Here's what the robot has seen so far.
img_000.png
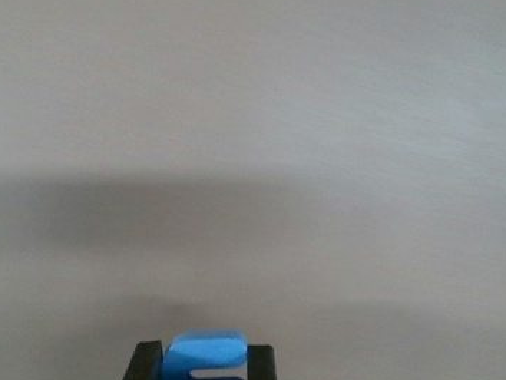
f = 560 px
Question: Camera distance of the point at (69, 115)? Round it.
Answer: 9 in

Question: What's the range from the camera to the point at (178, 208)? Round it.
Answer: 9 in

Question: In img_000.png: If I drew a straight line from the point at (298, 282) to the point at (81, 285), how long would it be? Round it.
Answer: 3 in

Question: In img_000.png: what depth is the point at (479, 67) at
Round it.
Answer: 8 in

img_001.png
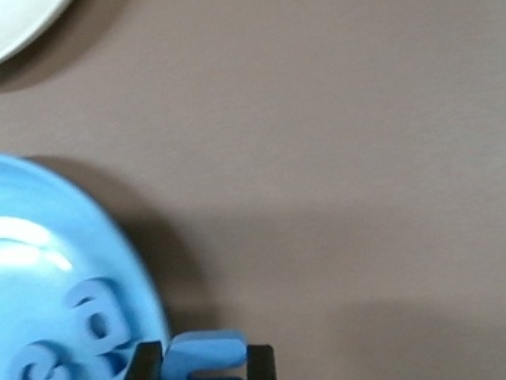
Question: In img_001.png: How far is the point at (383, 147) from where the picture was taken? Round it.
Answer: 9 in

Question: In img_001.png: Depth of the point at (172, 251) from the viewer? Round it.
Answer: 10 in

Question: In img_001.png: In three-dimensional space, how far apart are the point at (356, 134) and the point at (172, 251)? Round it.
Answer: 4 in

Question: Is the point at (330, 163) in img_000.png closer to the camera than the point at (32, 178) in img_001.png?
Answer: yes

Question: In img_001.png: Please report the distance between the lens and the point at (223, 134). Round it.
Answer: 10 in

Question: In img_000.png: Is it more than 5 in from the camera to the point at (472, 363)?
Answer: yes

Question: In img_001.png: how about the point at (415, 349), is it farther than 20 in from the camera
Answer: no

